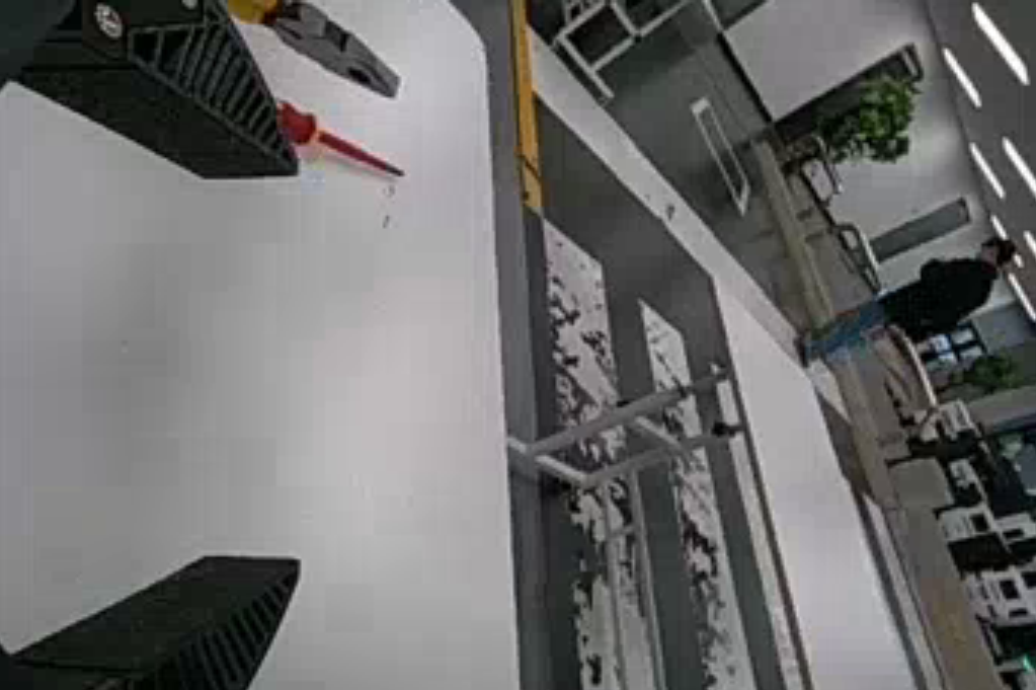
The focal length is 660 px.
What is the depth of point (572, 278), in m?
2.59
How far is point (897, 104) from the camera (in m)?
7.62
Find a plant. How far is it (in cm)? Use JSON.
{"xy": [864, 135], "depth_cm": 787.3}
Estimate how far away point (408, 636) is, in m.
0.41
